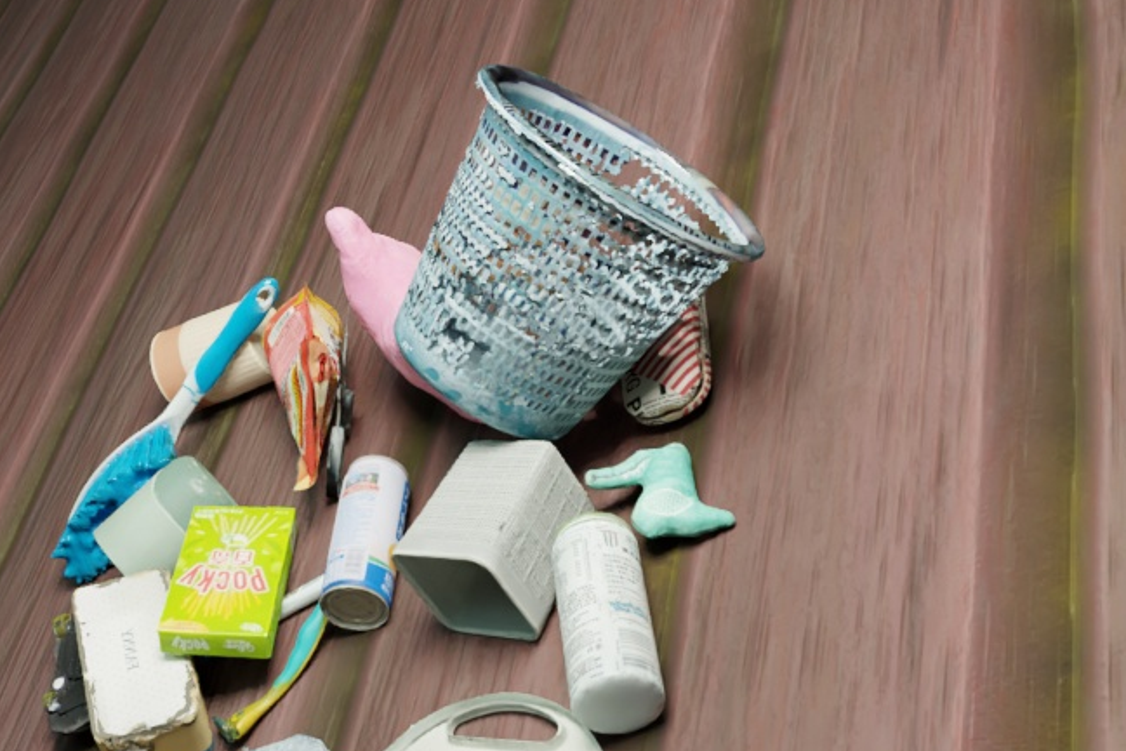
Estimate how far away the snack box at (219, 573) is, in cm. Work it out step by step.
Edges: (229, 505), (228, 657)
Physical size across the view ≈ 11.9 cm
Apparent size = √((229 − 228)² + (657 − 505)²) = 152 px
Focal length ≈ 1590 px
Depth = focal length × physical size ÷ apparent size = 1590 × 11.9 ÷ 152 = 124.5 cm
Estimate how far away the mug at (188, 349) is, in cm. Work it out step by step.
Edges: (151, 377), (260, 336)
Physical size across the view ≈ 11.0 cm
Apparent size = √((260 − 151)² + (377 − 336)²) = 116 px
Depth = focal length × physical size ÷ apparent size = 1590 × 11.0 ÷ 116 = 150.8 cm
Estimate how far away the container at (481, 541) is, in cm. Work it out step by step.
Edges: (538, 440), (459, 633)
Physical size across the view ≈ 14.5 cm
Apparent size = √((538 − 459)² + (633 − 440)²) = 209 px
Depth = focal length × physical size ÷ apparent size = 1590 × 14.5 ÷ 209 = 110.3 cm
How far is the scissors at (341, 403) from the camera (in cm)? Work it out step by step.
Edges: (345, 324), (328, 504)
Physical size across the view ≈ 14.6 cm
Apparent size = √((345 − 328)² + (504 − 324)²) = 181 px
Depth = focal length × physical size ÷ apparent size = 1590 × 14.6 ÷ 181 = 128.3 cm
